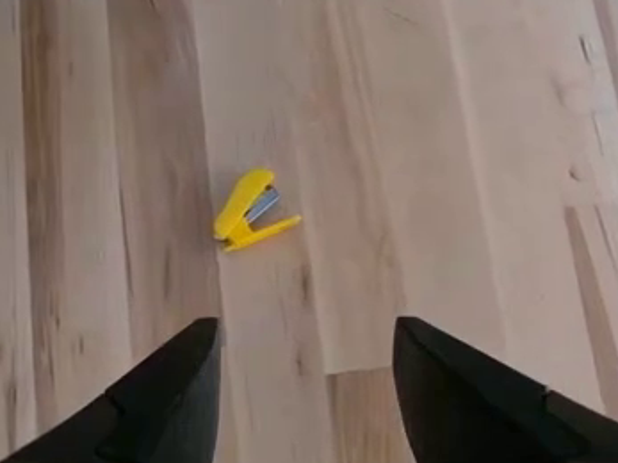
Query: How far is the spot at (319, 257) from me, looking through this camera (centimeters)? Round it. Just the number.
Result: 28
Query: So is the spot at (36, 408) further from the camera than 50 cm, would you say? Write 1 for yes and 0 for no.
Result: 0
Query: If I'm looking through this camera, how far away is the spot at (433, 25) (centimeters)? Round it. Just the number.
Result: 32
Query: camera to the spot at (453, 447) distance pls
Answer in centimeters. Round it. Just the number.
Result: 8
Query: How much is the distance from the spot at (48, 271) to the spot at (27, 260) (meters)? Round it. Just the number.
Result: 0.01
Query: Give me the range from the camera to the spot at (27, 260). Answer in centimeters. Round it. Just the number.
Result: 26
